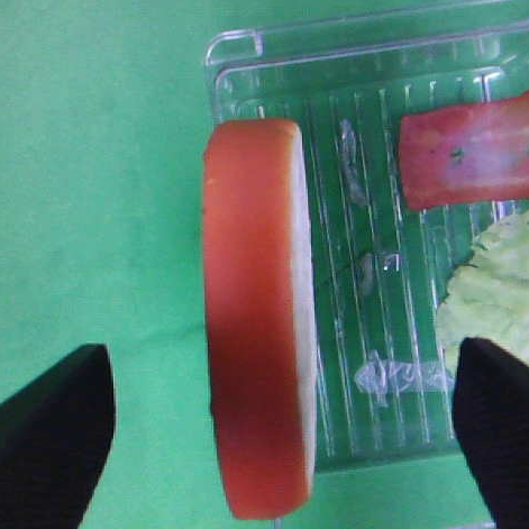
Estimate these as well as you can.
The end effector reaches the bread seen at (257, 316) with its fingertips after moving 5 millimetres left, 18 millimetres up and 3 millimetres back.
